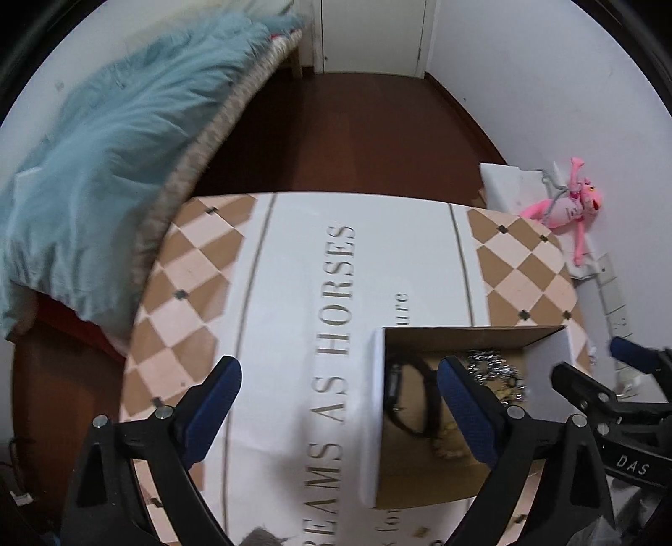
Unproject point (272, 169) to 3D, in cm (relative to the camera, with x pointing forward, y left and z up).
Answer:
(98.2, 27.3, 48.9)

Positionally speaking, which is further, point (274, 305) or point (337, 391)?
point (274, 305)

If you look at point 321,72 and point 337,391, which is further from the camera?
point 321,72

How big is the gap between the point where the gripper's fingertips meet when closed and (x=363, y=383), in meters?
0.097

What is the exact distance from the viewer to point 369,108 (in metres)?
1.250

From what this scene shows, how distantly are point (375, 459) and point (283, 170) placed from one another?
1.059 m

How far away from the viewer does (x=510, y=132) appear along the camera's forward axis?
836mm

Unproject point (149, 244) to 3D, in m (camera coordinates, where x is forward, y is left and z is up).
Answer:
(0.313, 0.288, 0.063)

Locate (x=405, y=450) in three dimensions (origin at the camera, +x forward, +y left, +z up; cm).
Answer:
(18.1, -5.7, -14.1)

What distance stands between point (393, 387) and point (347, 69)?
234.8cm

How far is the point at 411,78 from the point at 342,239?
2241 mm

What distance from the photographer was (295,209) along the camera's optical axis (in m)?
0.296

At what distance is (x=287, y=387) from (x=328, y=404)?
0.123 feet

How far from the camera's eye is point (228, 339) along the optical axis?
0.743ft

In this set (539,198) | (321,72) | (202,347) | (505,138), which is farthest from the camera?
(321,72)

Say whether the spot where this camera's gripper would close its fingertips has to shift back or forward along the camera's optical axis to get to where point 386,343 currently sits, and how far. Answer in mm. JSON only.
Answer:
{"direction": "forward", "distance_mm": 55}

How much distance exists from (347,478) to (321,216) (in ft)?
0.890

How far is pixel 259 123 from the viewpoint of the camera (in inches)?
46.28

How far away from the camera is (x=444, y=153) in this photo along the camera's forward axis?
106.3 centimetres

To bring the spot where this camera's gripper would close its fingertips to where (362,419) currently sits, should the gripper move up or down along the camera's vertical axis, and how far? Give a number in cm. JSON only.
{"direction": "down", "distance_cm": 7.9}

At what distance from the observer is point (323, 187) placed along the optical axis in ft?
3.050

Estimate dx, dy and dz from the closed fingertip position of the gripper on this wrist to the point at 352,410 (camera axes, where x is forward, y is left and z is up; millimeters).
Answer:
(70, -13, -71)

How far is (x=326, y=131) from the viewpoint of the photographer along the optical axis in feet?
3.665

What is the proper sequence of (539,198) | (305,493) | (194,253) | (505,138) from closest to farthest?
1. (305,493)
2. (194,253)
3. (539,198)
4. (505,138)

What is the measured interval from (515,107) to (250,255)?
1.262 meters

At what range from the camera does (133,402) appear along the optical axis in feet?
0.621

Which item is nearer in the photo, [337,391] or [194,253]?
[337,391]
